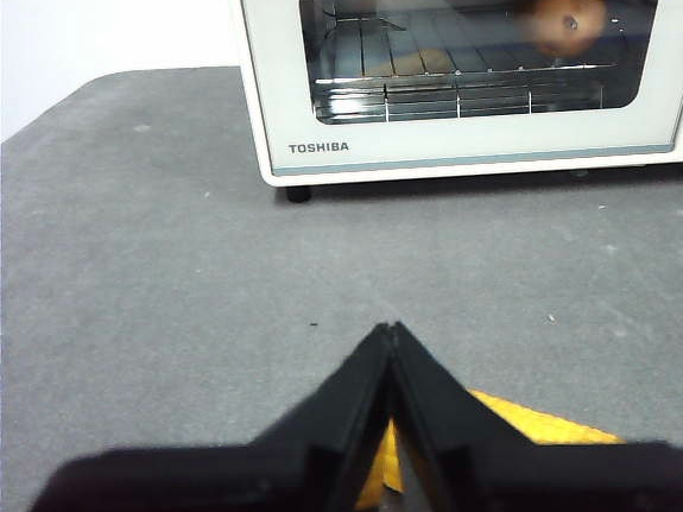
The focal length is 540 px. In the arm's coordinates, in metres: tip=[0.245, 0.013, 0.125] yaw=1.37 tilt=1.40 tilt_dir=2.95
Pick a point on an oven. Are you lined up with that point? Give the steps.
Oven: at (475, 151)
Where the gripper would land, going straight down: below the image
Gap right in the image ≈ 0.059 m
Gap up in the image ≈ 0.272 m
Image right, in the arm's axes = (cos(yaw), sin(yaw)) = (cos(1.37), sin(1.37)) = (0.199, 0.980)
Image up, in the arm's axes = (-sin(yaw), cos(yaw)) = (-0.980, 0.199)
Move = gap right × image right + gap up × image up = 0.059 × (0.199, 0.980) + 0.272 × (-0.980, 0.199) = (-0.255, 0.112) m
Goal = tip + move = (0.245, 0.013) + (-0.255, 0.112) = (-0.010, 0.125) m
Length of the move = √((-0.255)² + 0.112²) = 0.279 m
Lined up (within 0.02 m)? 0.279 ≥ 0.02, so no
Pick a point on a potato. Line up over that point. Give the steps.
Potato: at (567, 19)
Where the gripper would land, going straight down: below the image
Gap right in the image ≈ 0.111 m
Gap up in the image ≈ 0.271 m
Image right, in the arm's axes = (cos(yaw), sin(yaw)) = (cos(1.37), sin(1.37)) = (0.199, 0.980)
Image up, in the arm's axes = (-sin(yaw), cos(yaw)) = (-0.980, 0.199)
Move = gap right × image right + gap up × image up = 0.111 × (0.199, 0.980) + 0.271 × (-0.980, 0.199) = (-0.243, 0.163) m
Goal = tip + move = (0.245, 0.013) + (-0.243, 0.163) = (0.002, 0.176) m
Length of the move = √((-0.243)² + 0.163²) = 0.293 m
Lined up to begin with (within 0.02 m)? 0.293 ≥ 0.02, so no
